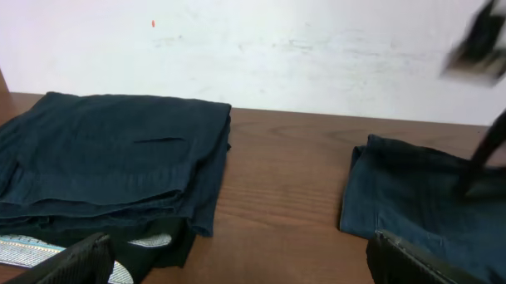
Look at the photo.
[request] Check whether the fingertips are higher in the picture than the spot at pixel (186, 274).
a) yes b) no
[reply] a
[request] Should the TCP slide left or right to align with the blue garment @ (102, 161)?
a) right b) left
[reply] b
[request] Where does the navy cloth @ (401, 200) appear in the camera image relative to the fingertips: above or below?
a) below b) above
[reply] b
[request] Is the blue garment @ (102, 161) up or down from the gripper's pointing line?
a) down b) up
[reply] a
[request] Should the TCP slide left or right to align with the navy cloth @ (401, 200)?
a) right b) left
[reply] a
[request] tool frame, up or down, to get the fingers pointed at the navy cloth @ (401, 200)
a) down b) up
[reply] a
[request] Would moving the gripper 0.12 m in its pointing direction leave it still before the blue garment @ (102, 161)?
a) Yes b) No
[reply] a
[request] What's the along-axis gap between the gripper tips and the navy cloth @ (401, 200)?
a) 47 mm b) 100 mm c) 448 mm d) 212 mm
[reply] d
